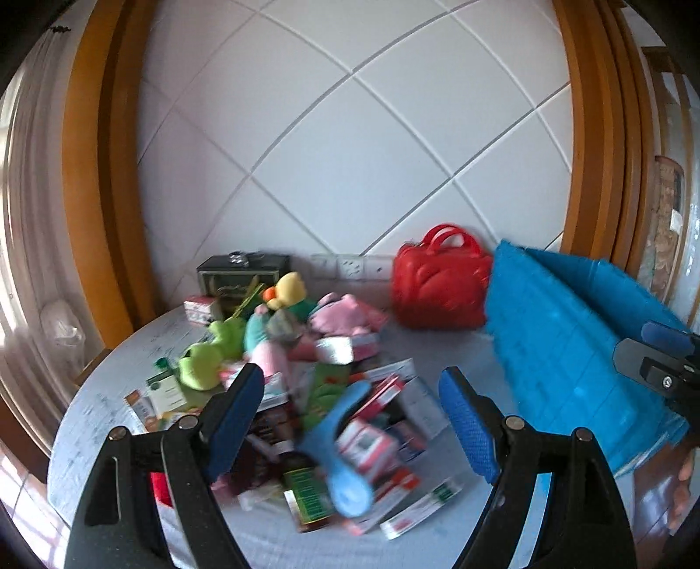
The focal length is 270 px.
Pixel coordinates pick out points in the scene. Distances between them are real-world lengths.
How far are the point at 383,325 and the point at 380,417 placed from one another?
291 mm

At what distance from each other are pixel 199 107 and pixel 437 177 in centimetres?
76.6

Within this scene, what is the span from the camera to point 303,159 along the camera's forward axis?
0.682 m

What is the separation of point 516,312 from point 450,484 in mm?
351

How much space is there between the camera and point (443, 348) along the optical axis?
682 mm

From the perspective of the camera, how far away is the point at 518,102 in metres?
0.553

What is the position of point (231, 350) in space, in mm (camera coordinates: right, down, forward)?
(-255, 118, 528)

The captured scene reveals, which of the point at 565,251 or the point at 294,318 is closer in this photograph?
the point at 294,318

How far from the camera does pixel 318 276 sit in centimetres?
82.7

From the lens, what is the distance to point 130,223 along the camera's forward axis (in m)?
0.652

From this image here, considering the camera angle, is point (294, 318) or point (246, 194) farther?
point (246, 194)

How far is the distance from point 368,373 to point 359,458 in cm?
20.6

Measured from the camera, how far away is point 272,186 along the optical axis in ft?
2.347

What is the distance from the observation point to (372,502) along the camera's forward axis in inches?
10.58

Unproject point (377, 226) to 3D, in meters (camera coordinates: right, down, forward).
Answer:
(0.079, -0.201, 0.765)

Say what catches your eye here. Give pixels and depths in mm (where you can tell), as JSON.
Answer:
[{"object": "red handbag", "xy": [437, 285], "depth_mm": 669}, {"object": "blue bin", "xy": [564, 350], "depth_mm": 297}, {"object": "round table", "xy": [109, 394]}, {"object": "tiled wall", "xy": [350, 131], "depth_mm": 645}]

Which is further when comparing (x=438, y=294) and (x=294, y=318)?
(x=438, y=294)

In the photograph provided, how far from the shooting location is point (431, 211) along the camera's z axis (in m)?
0.738
